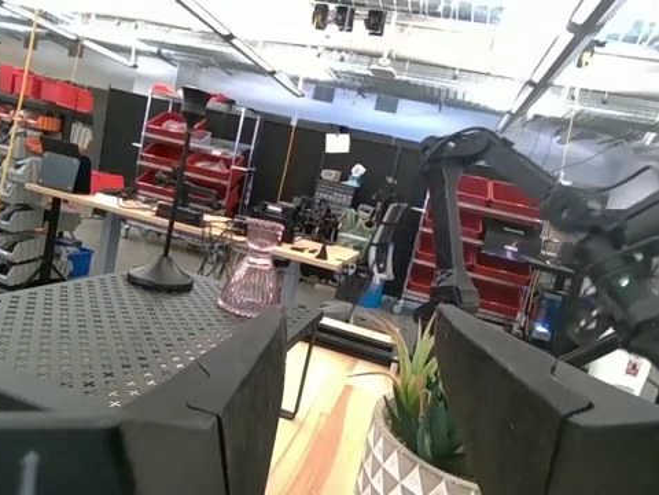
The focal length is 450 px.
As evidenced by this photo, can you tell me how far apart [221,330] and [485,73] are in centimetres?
417.6

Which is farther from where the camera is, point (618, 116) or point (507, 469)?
point (618, 116)

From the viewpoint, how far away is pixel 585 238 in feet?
1.988

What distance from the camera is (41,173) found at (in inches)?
96.69

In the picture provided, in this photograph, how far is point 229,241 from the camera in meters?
2.163

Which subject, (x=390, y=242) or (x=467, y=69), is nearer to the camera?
(x=390, y=242)

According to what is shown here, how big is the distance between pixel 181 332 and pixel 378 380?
0.416 m

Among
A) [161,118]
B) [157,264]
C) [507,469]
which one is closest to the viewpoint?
[507,469]

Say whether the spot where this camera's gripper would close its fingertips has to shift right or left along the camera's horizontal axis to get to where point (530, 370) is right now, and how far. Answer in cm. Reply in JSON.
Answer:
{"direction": "right", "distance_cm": 2.3}

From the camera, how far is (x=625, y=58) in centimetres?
369.4

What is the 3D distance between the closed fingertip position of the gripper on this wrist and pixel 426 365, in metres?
0.210

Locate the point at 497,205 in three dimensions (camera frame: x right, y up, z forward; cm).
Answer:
(165.9, 41.4, 441.2)

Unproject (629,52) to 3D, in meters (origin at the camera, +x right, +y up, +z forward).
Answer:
(2.418, 1.568, 3.595)

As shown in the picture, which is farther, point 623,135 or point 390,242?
point 623,135

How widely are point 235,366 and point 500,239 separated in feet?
15.146

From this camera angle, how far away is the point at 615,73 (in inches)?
147.80

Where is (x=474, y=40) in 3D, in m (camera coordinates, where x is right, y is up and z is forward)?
(1.170, 1.675, 3.610)

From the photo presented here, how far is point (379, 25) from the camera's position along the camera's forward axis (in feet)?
12.442

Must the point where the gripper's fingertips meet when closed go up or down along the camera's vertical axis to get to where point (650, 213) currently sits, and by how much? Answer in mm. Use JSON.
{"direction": "up", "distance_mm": 62}

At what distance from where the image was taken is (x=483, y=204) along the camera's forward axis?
4462 millimetres

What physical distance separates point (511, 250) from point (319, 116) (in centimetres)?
241.8

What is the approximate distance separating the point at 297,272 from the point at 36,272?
1706mm

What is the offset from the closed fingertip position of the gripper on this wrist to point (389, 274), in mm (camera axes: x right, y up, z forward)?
(474, -198, 3523)

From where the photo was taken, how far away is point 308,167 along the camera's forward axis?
4.842 meters

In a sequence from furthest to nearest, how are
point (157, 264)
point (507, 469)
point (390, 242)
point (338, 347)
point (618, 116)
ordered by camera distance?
point (618, 116) → point (390, 242) → point (338, 347) → point (157, 264) → point (507, 469)

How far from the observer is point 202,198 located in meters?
2.630

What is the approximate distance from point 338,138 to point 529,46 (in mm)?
2013
